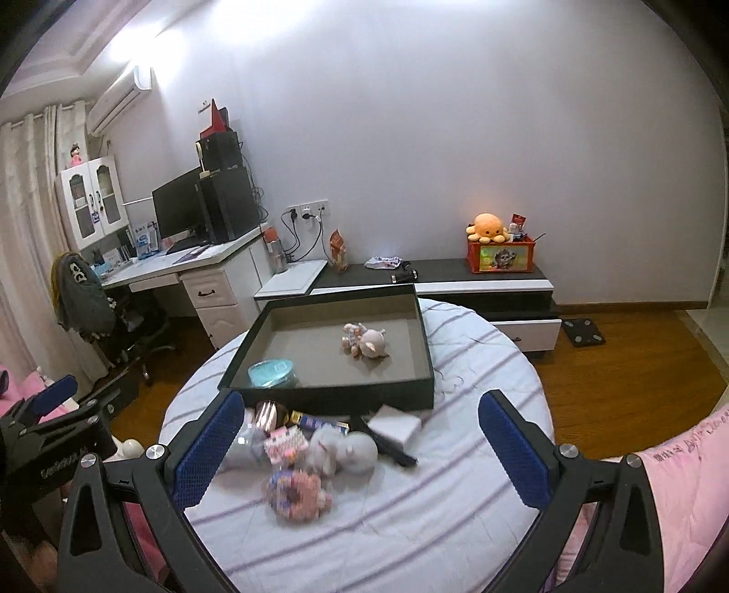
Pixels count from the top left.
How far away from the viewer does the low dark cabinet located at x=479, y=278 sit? Roughly 123.8 cm
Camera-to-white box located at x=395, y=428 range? Roughly 28.7 cm
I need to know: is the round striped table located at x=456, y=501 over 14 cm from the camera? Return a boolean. True
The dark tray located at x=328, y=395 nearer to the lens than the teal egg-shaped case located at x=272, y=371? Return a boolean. True
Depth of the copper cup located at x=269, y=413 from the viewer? Roughly 31.1 cm
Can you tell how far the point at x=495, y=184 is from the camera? Roughly 122.2 cm
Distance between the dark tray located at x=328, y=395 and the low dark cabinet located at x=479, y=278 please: Roughly 112.8 cm
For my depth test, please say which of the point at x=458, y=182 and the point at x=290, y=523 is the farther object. The point at x=458, y=182
